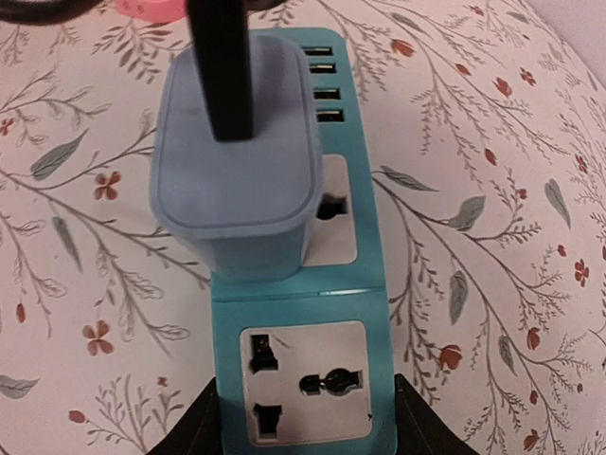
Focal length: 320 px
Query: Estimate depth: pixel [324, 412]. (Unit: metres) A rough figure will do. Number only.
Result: 0.07
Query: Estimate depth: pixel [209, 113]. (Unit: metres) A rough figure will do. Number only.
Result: 0.05
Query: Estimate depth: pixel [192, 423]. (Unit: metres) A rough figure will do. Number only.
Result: 0.07
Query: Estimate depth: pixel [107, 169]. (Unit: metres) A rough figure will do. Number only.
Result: 0.12
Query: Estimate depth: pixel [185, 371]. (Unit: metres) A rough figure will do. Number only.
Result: 0.10
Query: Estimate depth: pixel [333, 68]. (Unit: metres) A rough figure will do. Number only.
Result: 0.10
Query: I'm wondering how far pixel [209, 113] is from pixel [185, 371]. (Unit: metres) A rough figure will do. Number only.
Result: 0.09
